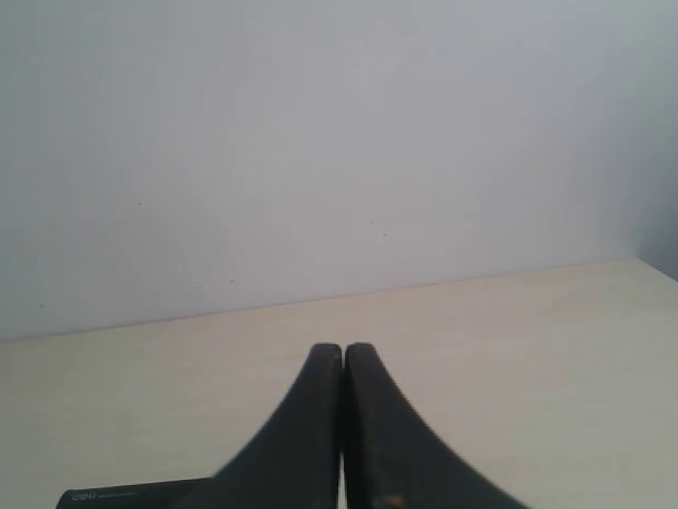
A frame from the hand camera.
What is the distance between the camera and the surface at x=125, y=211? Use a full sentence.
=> The distance between the lens and the surface at x=125, y=211 is 0.626 metres.
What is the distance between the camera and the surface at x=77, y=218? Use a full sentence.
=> The distance between the lens and the surface at x=77, y=218 is 0.624 metres.
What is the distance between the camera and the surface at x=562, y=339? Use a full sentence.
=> The distance between the lens and the surface at x=562, y=339 is 0.556 metres.
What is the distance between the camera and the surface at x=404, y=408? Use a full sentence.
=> The distance between the lens and the surface at x=404, y=408 is 0.090 metres.
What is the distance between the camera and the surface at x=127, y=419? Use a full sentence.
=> The distance between the lens and the surface at x=127, y=419 is 0.508 metres.
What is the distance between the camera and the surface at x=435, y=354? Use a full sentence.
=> The distance between the lens and the surface at x=435, y=354 is 0.554 metres.
